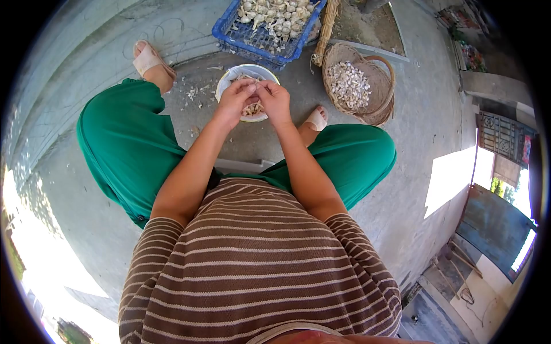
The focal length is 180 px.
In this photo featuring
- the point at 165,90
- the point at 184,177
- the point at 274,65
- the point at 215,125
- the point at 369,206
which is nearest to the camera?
the point at 184,177

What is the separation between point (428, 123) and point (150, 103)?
1.863 m

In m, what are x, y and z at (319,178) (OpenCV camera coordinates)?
(0.105, -0.003, 0.377)

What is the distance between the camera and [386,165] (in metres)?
0.372

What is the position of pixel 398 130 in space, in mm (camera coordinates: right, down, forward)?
(883, -341, 967)

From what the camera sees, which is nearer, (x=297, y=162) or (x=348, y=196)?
(x=297, y=162)

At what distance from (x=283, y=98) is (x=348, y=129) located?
0.198 meters

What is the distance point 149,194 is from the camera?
10.76 inches

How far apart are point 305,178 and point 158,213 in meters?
0.304

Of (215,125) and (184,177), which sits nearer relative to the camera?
(184,177)

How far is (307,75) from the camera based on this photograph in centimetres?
71.7

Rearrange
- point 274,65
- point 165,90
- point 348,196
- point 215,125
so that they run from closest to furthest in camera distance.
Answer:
point 215,125
point 348,196
point 165,90
point 274,65

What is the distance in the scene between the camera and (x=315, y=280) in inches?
7.42

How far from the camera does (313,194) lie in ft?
1.219

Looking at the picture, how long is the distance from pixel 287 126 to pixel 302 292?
0.318 metres

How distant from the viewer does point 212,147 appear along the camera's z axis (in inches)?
13.30

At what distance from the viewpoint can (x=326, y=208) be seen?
1.209 feet

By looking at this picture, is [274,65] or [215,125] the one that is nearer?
[215,125]

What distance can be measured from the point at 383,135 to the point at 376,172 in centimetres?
9.1

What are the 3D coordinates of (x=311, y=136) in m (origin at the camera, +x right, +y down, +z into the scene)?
(0.157, -0.173, 0.684)

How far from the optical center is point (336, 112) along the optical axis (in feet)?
2.708

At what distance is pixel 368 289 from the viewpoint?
179mm

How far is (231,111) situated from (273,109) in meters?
0.091
